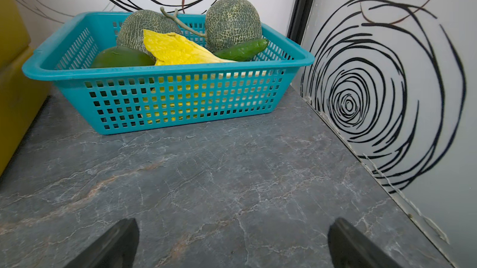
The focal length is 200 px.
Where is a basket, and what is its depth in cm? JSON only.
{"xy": [141, 97], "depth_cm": 24.9}
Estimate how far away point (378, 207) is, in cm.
23.5
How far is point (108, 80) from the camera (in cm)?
22.2
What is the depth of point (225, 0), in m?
0.366
